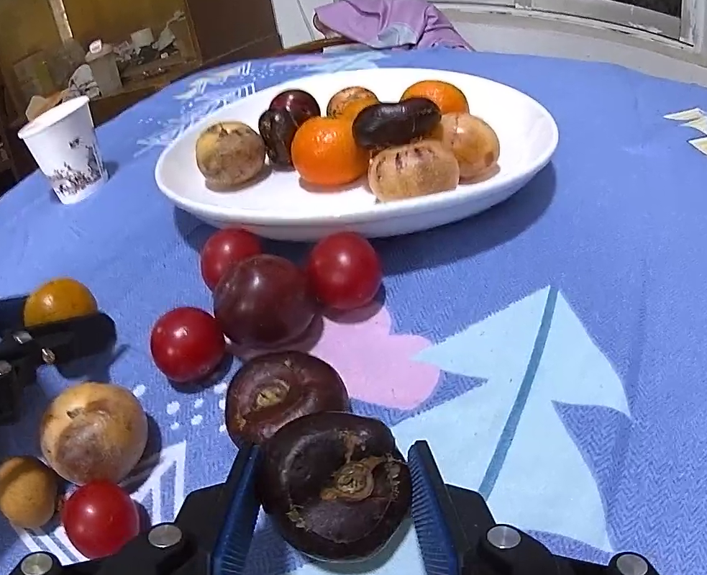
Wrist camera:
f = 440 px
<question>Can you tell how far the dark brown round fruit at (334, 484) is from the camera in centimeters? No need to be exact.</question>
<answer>10 cm.</answer>
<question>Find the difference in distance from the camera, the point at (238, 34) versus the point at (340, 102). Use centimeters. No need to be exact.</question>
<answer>89 cm.</answer>
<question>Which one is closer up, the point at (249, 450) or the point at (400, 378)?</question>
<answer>The point at (249, 450).</answer>
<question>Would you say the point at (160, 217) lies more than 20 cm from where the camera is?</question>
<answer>Yes.</answer>
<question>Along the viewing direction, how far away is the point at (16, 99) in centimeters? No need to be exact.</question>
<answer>146 cm.</answer>
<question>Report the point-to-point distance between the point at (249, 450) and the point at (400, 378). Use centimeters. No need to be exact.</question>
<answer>7 cm.</answer>
